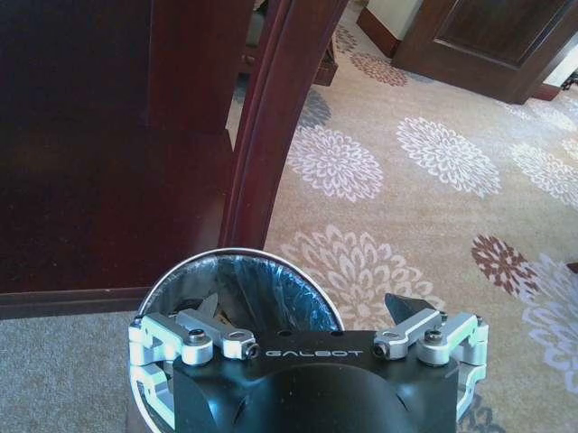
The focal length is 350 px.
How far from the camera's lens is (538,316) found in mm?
876

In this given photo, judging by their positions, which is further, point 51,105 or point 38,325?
point 51,105

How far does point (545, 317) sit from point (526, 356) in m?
0.162

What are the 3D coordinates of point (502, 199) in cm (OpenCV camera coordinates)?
(73.9, -6.5, 119.0)

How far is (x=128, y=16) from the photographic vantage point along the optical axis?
24.43 inches

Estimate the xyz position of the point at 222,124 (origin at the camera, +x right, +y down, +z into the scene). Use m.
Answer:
(-0.146, -0.222, 0.826)

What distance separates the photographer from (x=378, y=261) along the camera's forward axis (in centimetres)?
83.1

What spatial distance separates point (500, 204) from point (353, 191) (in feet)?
1.855

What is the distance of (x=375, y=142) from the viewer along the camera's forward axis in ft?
3.834

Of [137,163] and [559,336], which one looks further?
[559,336]

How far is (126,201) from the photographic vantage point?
2.180ft

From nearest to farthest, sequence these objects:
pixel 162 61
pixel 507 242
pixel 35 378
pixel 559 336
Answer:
pixel 35 378
pixel 162 61
pixel 559 336
pixel 507 242

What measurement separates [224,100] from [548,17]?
1768 mm

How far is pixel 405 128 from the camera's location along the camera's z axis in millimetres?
1299

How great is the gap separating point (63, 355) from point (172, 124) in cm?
49.9

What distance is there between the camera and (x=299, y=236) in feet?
2.634

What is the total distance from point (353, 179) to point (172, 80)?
53.7cm

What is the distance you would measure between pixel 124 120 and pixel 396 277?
70.8cm

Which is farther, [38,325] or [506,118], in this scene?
[506,118]

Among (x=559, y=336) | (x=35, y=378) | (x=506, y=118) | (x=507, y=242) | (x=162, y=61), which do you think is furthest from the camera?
(x=506, y=118)

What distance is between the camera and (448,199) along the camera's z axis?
3.572 feet

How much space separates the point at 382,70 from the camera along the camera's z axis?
1.607 meters

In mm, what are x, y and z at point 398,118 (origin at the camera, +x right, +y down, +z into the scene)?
(431, -381, 1336)
